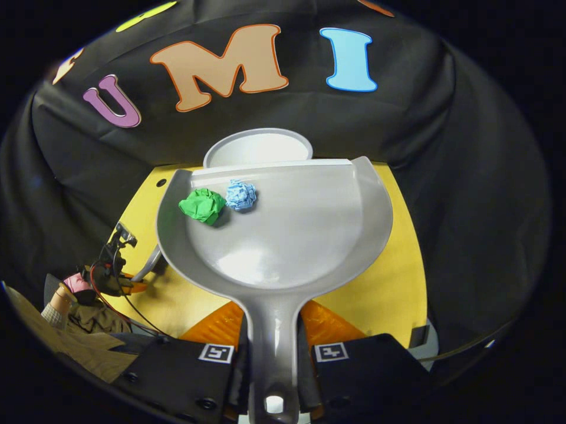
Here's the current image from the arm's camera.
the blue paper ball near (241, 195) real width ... 3.1cm.
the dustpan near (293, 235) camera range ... 15.6cm.
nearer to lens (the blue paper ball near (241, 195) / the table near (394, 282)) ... The blue paper ball.
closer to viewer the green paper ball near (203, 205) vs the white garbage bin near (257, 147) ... The green paper ball.
